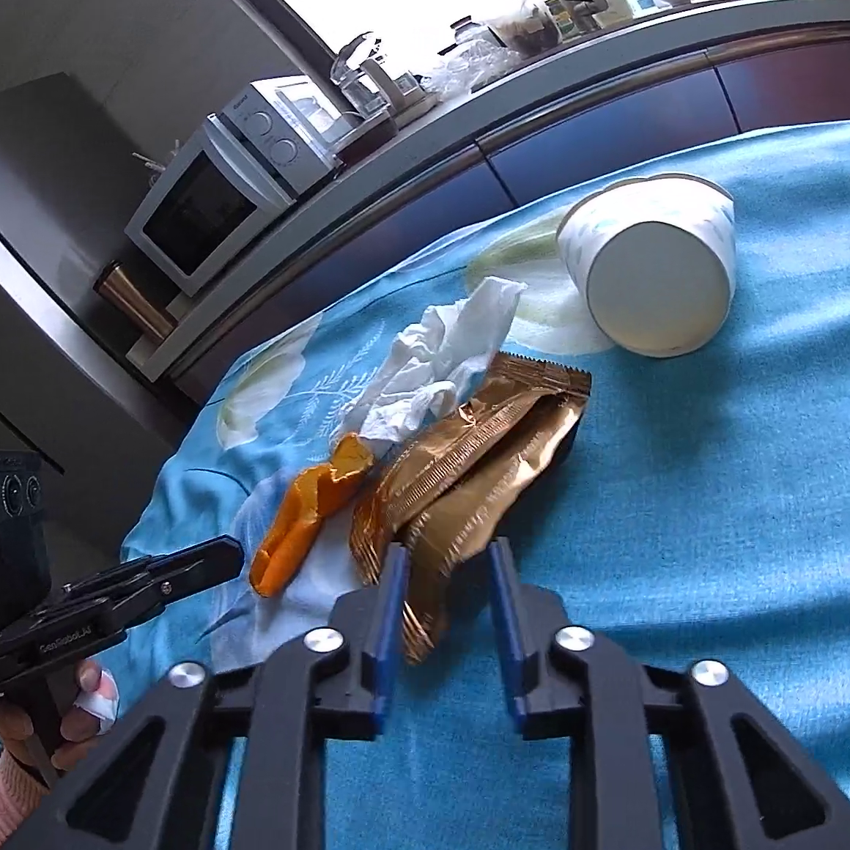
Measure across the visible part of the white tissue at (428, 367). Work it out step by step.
Actual size ≈ 9.4 cm
Edges: (369, 447), (497, 277)
Size in pixels = √((497 - 369)² + (447 - 277)²) = 213 px
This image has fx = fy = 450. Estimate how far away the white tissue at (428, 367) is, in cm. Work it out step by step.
Depth = focal length × actual size / size in pixels = 450 × 9.4 / 213 = 19.9 cm
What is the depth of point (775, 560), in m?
0.088
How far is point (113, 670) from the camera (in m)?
0.260
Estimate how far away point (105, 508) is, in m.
1.020
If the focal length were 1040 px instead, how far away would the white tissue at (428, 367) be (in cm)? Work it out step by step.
Depth = focal length × actual size / size in pixels = 1040 × 9.4 / 213 = 45.9 cm
